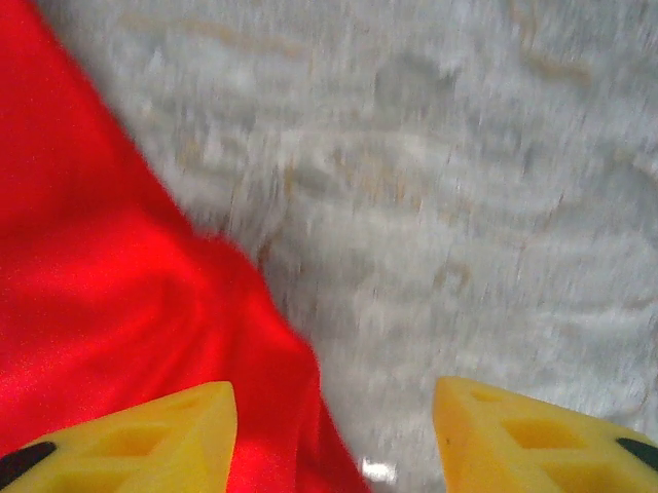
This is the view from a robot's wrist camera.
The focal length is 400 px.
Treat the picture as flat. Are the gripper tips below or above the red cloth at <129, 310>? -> Below
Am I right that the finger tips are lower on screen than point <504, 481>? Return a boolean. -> False
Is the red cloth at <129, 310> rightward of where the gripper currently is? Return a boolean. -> False
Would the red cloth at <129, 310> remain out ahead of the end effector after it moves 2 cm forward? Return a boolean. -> True
